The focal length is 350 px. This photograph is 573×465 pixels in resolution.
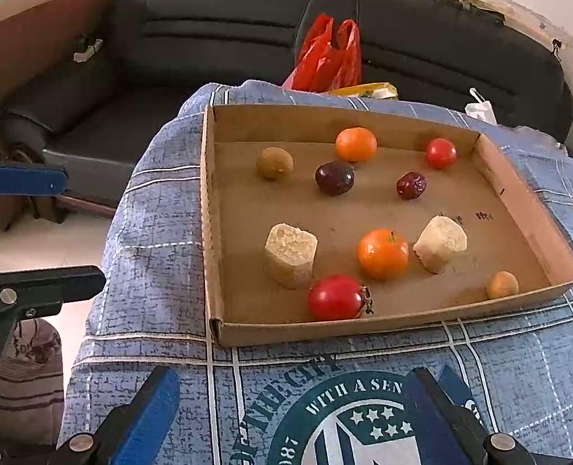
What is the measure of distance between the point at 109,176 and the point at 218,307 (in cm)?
94.8

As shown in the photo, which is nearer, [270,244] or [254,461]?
[254,461]

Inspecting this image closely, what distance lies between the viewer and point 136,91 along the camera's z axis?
1212mm

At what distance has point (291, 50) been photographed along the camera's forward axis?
3.632 feet

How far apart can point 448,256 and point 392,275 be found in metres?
0.045

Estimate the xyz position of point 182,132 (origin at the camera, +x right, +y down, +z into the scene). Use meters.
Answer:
(-0.096, -0.095, 0.308)

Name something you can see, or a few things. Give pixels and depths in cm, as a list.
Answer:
- red plastic bag (329, 53): 97.5 cm
- dark plum (334, 178): 26.6 cm
- wrinkled red date (411, 186): 27.9 cm

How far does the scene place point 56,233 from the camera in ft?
3.656

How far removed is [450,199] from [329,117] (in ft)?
0.444

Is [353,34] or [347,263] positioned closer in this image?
[347,263]

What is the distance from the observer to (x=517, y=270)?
25.5 cm

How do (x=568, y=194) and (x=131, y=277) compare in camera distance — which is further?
(x=568, y=194)

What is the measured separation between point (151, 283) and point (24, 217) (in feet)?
4.551

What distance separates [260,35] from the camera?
1.103m

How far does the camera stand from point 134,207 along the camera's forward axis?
10.15 inches

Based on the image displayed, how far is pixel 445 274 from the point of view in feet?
0.790

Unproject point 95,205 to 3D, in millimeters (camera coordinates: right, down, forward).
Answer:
(-646, -109, 1063)

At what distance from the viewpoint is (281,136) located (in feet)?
1.049
